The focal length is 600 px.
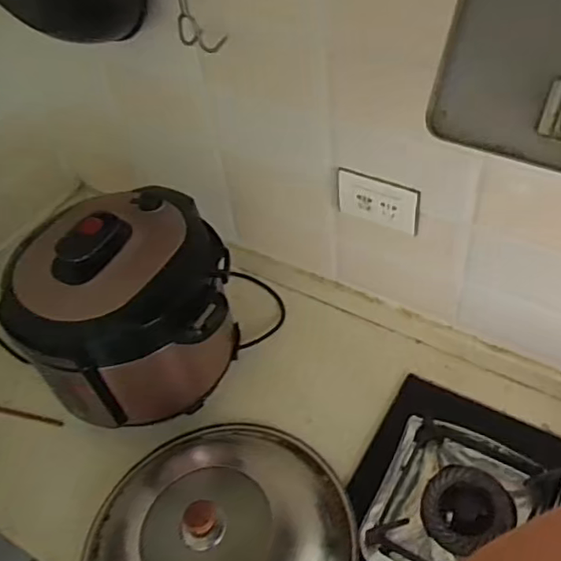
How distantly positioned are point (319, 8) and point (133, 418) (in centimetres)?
59.3

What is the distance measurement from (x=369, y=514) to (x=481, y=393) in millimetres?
252

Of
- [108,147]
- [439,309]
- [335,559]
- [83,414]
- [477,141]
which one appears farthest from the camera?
[108,147]

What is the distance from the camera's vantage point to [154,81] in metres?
1.187

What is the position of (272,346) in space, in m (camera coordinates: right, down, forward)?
(-0.013, 0.106, 0.975)

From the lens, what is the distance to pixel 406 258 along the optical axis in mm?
880

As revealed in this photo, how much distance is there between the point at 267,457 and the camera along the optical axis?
83.1 centimetres

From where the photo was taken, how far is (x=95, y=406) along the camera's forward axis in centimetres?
81.9

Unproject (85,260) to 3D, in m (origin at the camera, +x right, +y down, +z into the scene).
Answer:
(-0.245, -0.025, 0.779)

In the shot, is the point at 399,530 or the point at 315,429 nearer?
the point at 399,530

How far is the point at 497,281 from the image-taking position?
814 mm

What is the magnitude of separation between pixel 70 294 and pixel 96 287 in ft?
0.111

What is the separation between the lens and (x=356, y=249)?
930 millimetres

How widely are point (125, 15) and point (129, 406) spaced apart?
0.549 m

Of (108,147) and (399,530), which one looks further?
(108,147)

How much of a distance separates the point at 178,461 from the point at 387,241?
425 millimetres

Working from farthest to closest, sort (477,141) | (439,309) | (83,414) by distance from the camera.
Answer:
1. (439,309)
2. (83,414)
3. (477,141)

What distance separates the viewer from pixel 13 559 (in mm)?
1466

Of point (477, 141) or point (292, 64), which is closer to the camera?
point (477, 141)

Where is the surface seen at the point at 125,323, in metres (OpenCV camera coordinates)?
(-0.190, 0.053, 0.755)

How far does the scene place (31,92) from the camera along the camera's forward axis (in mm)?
1119

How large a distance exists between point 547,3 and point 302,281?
28.45 inches

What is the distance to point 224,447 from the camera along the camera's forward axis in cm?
83.7
